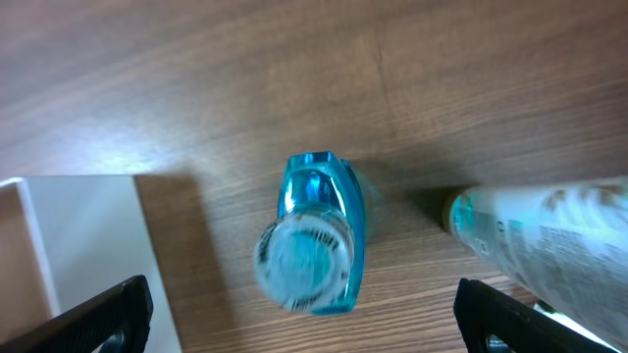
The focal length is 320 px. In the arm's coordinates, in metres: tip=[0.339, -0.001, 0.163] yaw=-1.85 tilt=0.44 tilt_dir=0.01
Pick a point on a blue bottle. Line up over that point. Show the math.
Blue bottle: at (314, 235)
Where the gripper would land: (313, 283)
Gap right in the image ≈ 0.000 m
Gap up in the image ≈ 0.015 m
Image right, in the arm's axes = (cos(yaw), sin(yaw)) = (cos(-1.85), sin(-1.85)) = (-0.276, -0.961)
Image up, in the arm's axes = (-sin(yaw), cos(yaw)) = (0.961, -0.276)
Move = gap right × image right + gap up × image up = 0.000 × (-0.276, -0.961) + 0.015 × (0.961, -0.276) = (0.014, -0.004) m
New position = tip + move = (0.339, -0.001) + (0.014, -0.004) = (0.353, -0.005) m
Distance to move = √(0.014² + (-0.004)²) = 0.015 m
Lined up to begin with (within 0.02 m)? 0.015 < 0.02, so yes
